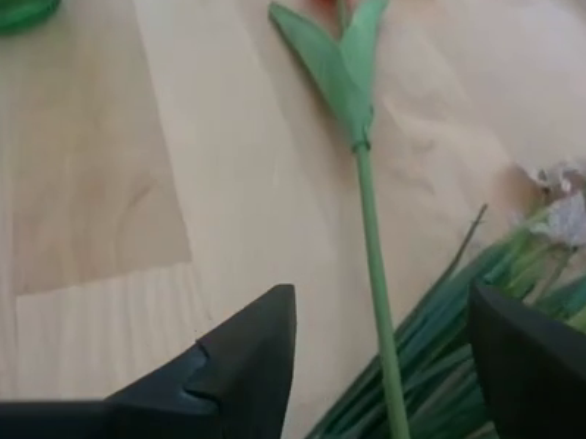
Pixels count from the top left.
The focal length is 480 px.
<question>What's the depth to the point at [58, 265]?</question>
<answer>14 cm</answer>
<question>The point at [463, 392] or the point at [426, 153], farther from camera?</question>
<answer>The point at [426, 153]</answer>
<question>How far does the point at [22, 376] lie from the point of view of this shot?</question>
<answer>12 cm</answer>
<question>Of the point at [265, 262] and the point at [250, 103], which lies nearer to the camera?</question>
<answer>The point at [265, 262]</answer>
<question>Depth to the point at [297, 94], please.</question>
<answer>20 cm</answer>
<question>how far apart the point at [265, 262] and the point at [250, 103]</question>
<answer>7 cm</answer>
